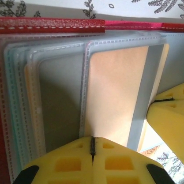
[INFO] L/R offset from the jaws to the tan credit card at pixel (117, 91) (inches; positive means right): 0.5
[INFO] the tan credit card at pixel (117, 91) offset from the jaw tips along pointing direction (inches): 0.3
